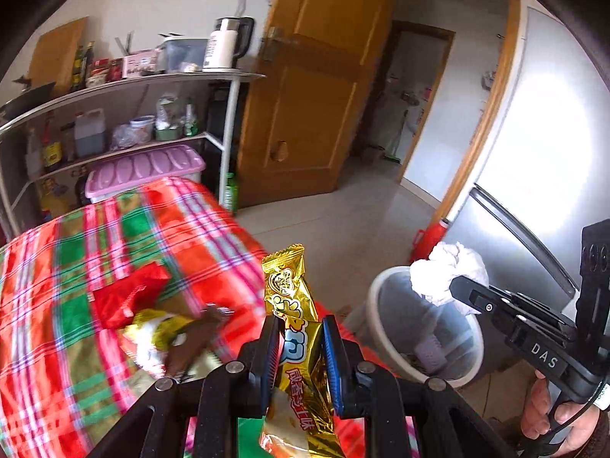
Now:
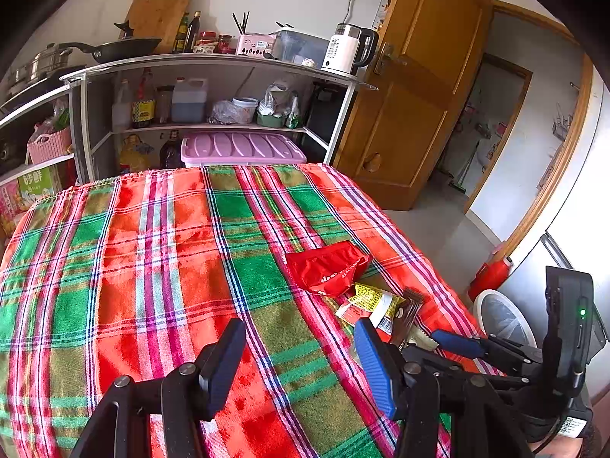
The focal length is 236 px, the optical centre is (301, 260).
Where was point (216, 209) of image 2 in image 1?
[59, 258]
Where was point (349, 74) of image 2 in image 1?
[229, 68]
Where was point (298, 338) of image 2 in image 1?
[91, 371]
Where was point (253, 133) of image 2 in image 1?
[155, 150]
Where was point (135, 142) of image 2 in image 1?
[51, 186]
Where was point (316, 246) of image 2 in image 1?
[125, 275]
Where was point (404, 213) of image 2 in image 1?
[328, 195]
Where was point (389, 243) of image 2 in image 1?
[210, 250]
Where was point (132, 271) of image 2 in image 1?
[10, 326]
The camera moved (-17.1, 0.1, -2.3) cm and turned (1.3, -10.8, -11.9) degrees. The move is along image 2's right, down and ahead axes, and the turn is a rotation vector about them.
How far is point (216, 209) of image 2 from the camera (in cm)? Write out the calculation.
Match in image 1: (59, 258)
Lens distortion: too large to triangulate
Depth ≈ 25.7 cm
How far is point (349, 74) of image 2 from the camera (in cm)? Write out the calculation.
Match in image 1: (229, 68)
Lens distortion: too large to triangulate
Depth ≈ 65.8 cm
